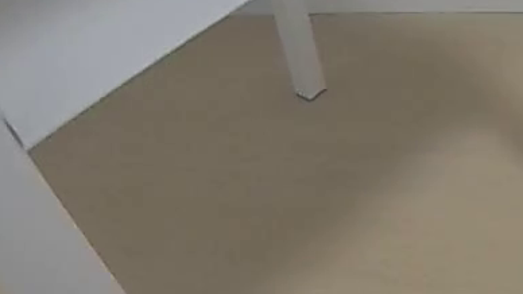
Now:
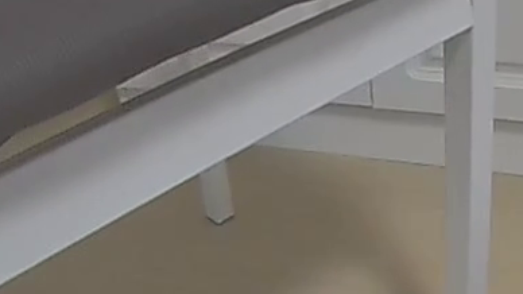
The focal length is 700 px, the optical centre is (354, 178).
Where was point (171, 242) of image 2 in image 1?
[260, 125]
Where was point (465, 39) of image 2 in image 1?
out of view
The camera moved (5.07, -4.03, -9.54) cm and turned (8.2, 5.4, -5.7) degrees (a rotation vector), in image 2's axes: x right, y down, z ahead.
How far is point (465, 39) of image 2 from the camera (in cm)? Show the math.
Same point in image 1: out of view, so can't triangulate
Depth ≈ 42.7 cm
